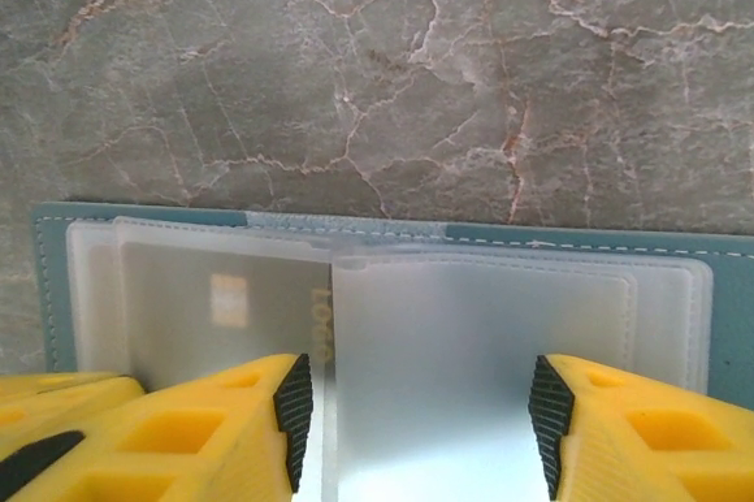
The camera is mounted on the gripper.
If this photo were printed on thin paper, held up to a light and viewed from the back, on which side would the card holder at pixel (749, 307) be: right or left? -> left
For the part of the card holder at pixel (749, 307) to be deleted by the crop, which half of the frame should be trimmed off, left or right? -> right
Using clock directions with 12 straight ahead, is the pale card at pixel (196, 307) nearer 9 o'clock or 3 o'clock for someone behind the camera facing the same way? -> 9 o'clock
